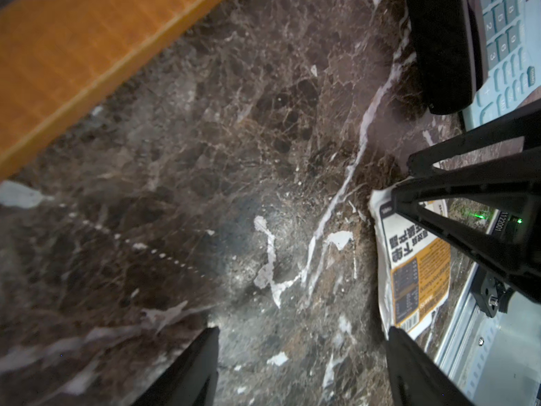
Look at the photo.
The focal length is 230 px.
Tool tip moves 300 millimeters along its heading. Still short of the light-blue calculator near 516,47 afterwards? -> nope
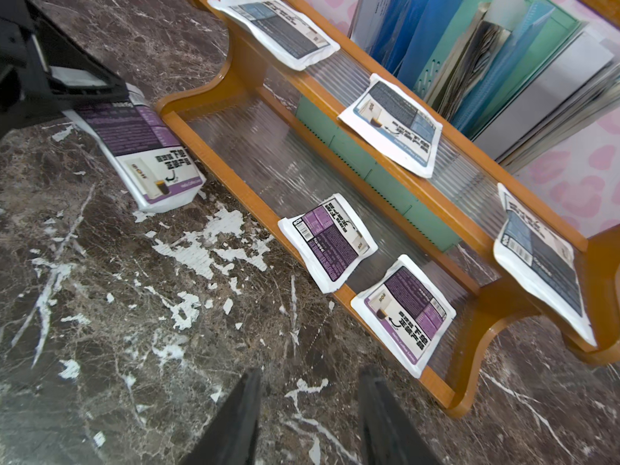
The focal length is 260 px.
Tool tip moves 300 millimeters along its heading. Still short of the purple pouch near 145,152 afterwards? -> nope
